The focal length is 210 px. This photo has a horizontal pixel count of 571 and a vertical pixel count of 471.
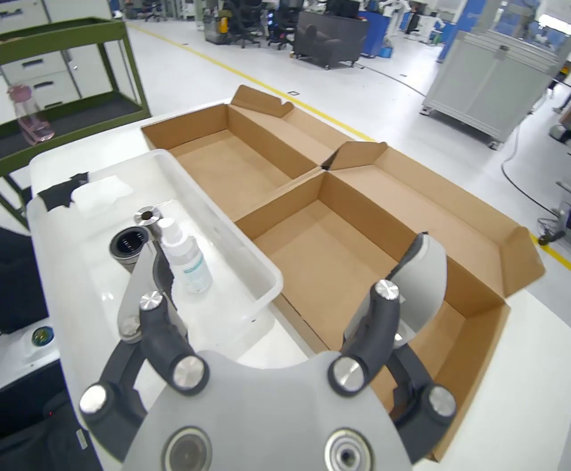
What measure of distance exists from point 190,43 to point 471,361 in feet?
15.77

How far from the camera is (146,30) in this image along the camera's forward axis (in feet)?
12.67

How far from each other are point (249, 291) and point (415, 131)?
8.109 feet

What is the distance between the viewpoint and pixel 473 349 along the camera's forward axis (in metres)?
0.23

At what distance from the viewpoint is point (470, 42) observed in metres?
1.71

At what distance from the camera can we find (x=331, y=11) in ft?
8.63

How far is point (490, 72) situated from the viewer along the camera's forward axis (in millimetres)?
1722

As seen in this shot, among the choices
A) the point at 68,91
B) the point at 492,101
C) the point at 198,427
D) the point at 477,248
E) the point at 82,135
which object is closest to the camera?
the point at 198,427

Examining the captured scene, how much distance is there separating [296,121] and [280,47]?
4.21 meters

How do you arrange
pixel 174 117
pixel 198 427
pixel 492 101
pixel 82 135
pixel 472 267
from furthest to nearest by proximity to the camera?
pixel 492 101, pixel 82 135, pixel 174 117, pixel 472 267, pixel 198 427

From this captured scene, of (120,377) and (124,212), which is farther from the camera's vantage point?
(124,212)

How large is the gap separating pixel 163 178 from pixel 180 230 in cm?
20.2

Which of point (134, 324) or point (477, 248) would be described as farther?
point (477, 248)

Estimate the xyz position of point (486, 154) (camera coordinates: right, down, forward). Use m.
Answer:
(2.023, -0.690, 1.919)

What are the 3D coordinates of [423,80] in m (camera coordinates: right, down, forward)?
(2.300, -2.301, 3.166)

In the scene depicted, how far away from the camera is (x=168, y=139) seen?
480 mm

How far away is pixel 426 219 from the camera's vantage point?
35.6 cm

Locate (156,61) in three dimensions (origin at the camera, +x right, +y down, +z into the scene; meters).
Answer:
(-1.582, -2.151, 2.676)

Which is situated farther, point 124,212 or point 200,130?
point 200,130

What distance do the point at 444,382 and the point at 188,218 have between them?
432 millimetres

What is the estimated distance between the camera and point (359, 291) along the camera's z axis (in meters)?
0.32

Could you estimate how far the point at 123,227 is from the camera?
359 millimetres

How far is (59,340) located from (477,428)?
45.0 cm
